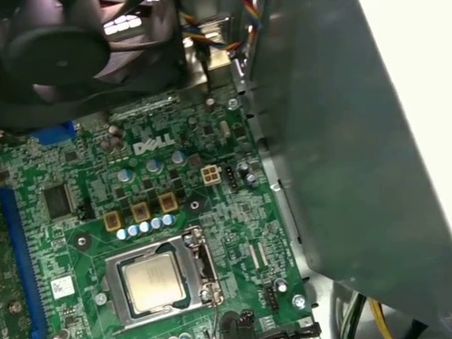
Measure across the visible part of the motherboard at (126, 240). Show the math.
Physical size ≈ 16.2 cm
Edge pixels: (21, 272), (274, 197)
Size in pixels = √((274 − 21)² + (272 − 197)²) = 264 px
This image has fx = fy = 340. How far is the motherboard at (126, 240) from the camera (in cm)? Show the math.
Depth = focal length × physical size / size in pixels = 340 × 16.2 / 264 = 20.9 cm
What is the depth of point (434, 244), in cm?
7.9
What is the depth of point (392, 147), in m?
0.084
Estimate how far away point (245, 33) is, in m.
0.171
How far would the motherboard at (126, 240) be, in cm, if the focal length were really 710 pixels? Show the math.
Depth = focal length × physical size / size in pixels = 710 × 16.2 / 264 = 43.6 cm
